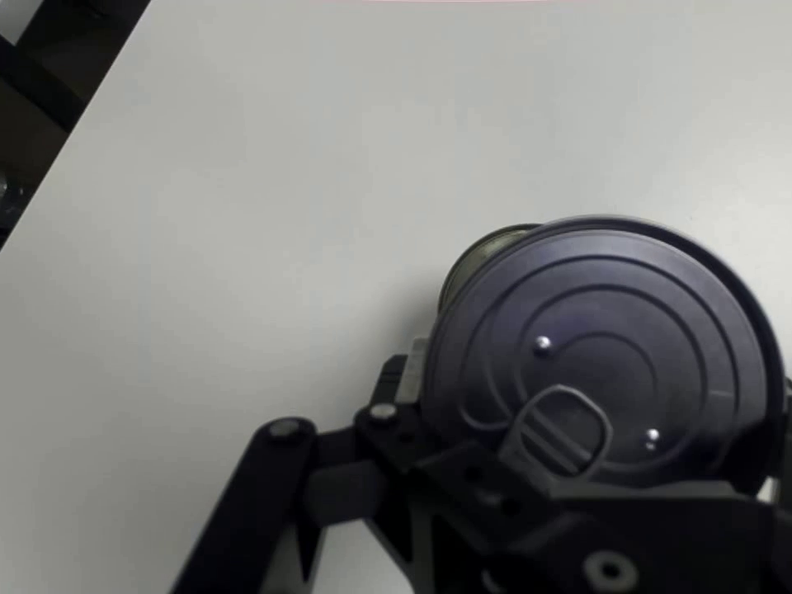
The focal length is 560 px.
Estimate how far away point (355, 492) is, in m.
0.112
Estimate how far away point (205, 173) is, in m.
0.359
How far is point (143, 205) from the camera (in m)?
0.362
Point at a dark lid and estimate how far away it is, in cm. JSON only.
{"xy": [605, 370], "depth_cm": 13.4}
